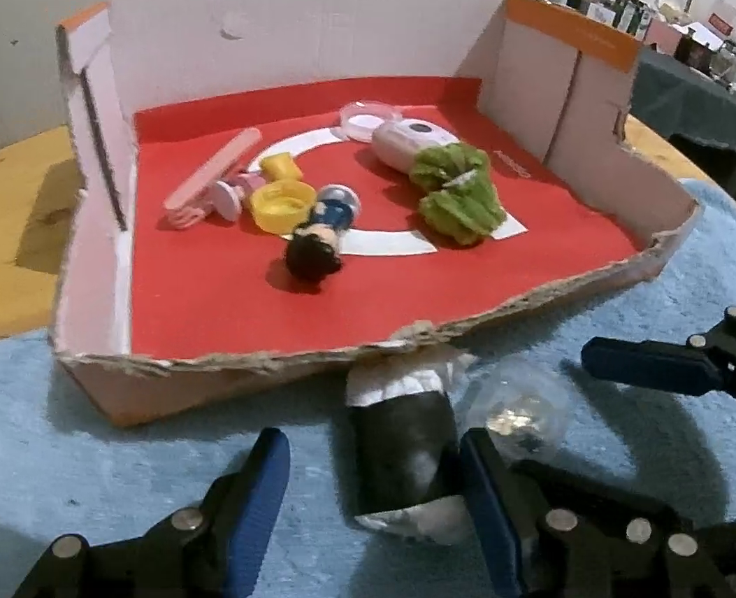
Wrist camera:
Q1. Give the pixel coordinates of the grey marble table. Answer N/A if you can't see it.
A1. N/A

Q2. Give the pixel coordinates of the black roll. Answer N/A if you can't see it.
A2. 401,453

